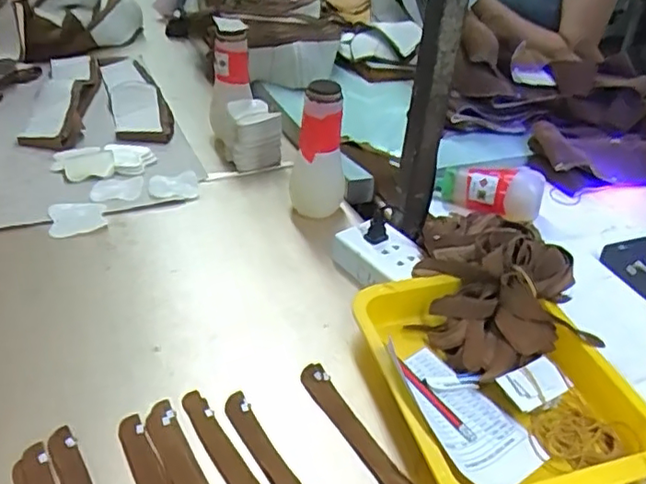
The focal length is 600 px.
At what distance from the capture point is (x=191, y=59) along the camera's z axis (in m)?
1.269

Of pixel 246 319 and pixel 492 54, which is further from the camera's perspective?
pixel 492 54

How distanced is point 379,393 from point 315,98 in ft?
1.101

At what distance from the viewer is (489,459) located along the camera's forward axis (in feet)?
1.607

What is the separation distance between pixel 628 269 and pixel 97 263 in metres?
0.601

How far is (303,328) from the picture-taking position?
0.613m

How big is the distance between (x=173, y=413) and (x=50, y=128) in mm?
586

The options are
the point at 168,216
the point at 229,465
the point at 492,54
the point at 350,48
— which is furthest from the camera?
the point at 350,48

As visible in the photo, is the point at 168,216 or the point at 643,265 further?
the point at 168,216

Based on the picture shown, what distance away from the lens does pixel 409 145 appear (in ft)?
2.181

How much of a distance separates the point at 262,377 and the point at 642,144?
713mm

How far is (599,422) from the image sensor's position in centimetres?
51.6

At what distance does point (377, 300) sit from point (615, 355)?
0.763 ft

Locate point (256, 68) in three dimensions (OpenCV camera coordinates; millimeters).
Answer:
(-110, -286, 998)

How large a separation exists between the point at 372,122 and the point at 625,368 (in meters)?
0.702

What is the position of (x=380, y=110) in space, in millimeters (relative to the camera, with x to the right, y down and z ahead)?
(109, -248, 1143)

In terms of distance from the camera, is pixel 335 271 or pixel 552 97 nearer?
pixel 335 271

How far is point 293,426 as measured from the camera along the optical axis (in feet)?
1.772

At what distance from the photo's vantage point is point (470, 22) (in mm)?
847

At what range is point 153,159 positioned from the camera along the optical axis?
2.889 ft

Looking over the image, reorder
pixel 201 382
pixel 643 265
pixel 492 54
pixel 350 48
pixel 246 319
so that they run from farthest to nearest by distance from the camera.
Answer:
pixel 350 48
pixel 492 54
pixel 643 265
pixel 246 319
pixel 201 382

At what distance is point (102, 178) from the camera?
2.700 feet

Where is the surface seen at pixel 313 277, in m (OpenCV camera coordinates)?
(-0.011, 0.041, 0.692)
